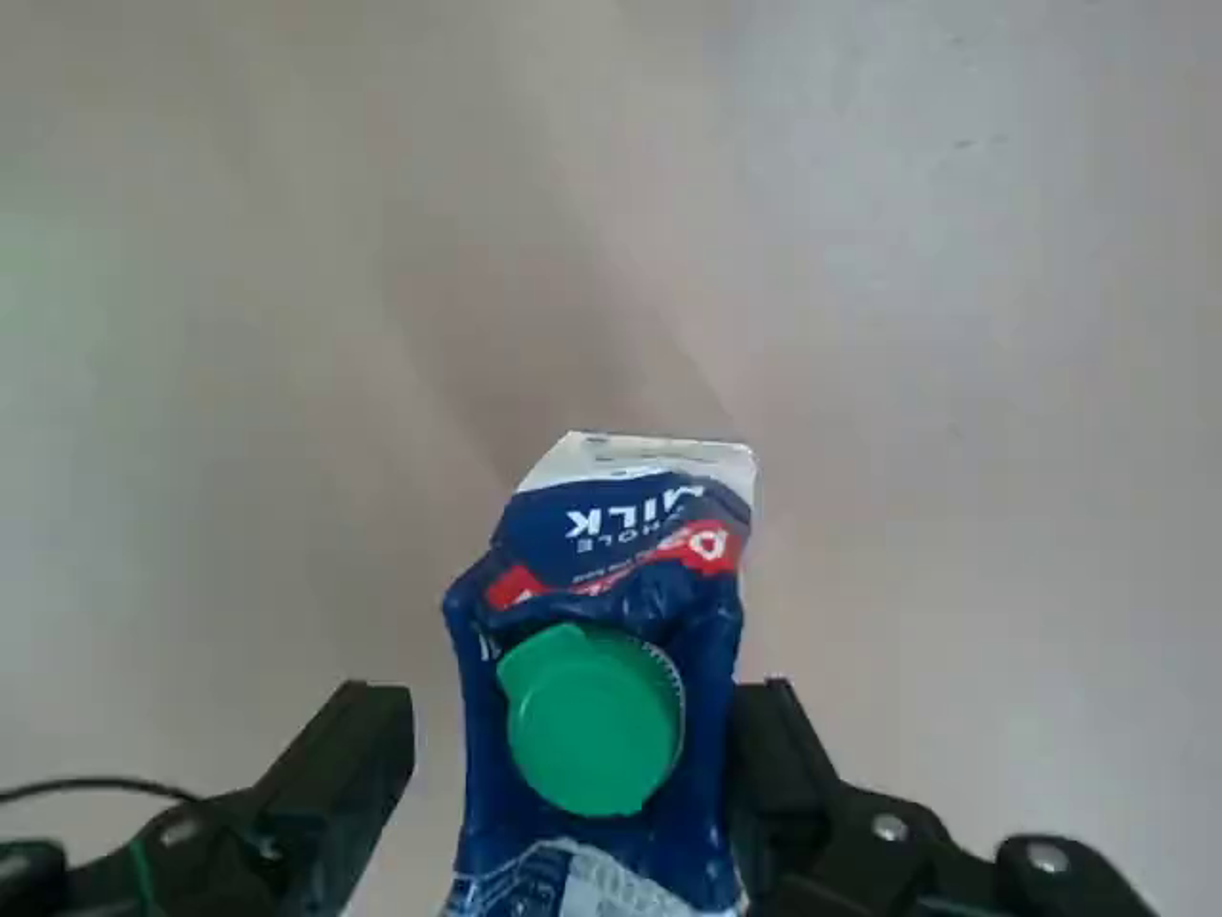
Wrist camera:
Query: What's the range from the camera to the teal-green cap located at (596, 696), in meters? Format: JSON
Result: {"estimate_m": 0.131}
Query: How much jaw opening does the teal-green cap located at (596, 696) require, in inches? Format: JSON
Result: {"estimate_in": 1.2}
